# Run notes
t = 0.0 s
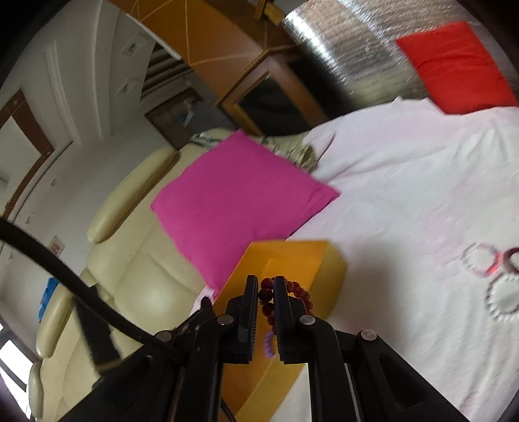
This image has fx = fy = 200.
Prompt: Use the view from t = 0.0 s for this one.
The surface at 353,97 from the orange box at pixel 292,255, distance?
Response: 0.850 m

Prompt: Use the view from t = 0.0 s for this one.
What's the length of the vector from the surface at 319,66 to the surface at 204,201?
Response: Close to 0.824 m.

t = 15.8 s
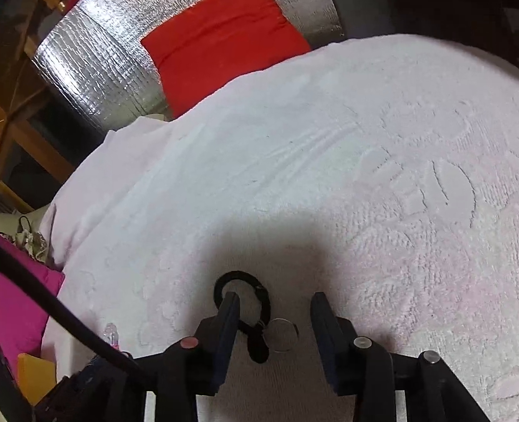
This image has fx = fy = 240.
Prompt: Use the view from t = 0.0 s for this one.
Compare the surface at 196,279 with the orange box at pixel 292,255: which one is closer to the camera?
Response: It's the orange box at pixel 292,255.

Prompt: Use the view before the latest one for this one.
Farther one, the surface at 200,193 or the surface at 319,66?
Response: It's the surface at 319,66.

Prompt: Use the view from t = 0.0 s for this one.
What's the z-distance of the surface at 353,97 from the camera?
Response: Looks like 0.719 m.

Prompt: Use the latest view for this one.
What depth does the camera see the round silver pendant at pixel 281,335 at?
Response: It's 0.120 m away.

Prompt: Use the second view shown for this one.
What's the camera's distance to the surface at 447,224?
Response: Its depth is about 0.109 m.

